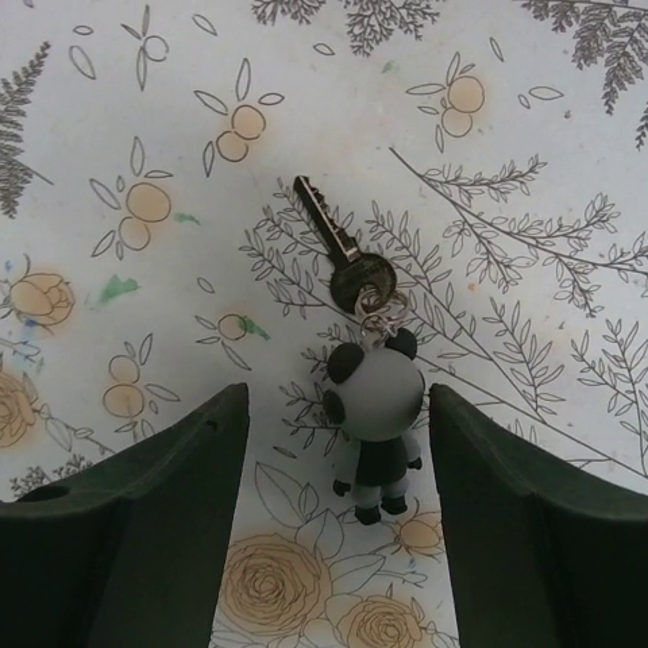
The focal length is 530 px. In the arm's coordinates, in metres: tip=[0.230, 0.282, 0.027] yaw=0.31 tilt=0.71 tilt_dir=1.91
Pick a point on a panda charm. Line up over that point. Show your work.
Panda charm: at (375, 397)
Going straight down, the gripper lands at: (337, 398)
Gap right in the picture ~ 0.010 m
Gap up in the picture ~ 0.003 m
Picture right, in the arm's axes = (cos(yaw), sin(yaw)) = (cos(0.31), sin(0.31)) = (0.952, 0.305)
Picture up, in the arm's axes = (-sin(yaw), cos(yaw)) = (-0.305, 0.952)
Move = gap right * picture right + gap up * picture up = 0.010 * (0.952, 0.305) + 0.003 * (-0.305, 0.952) = (0.009, 0.006) m
Target = tip + move = (0.230, 0.282) + (0.009, 0.006) = (0.239, 0.288) m
Length of the move = sqrt(0.009**2 + 0.006**2) = 0.011 m
Lined up before moving (within 0.02 m)? 0.011 < 0.02, so yes
